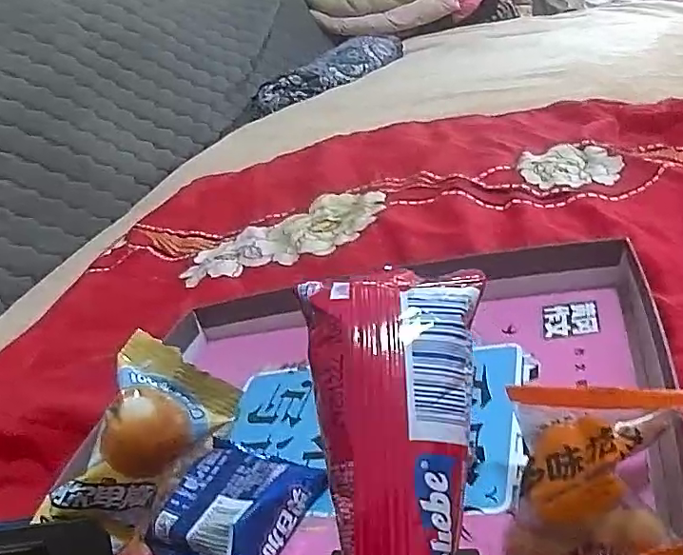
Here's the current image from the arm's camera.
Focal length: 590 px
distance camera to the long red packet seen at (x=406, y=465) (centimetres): 9
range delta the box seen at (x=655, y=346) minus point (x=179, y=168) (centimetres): -91
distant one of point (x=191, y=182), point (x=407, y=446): point (x=191, y=182)
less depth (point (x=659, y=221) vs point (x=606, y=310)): point (x=606, y=310)
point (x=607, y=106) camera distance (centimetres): 57
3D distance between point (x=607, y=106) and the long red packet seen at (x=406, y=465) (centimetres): 59
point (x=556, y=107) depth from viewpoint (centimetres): 62
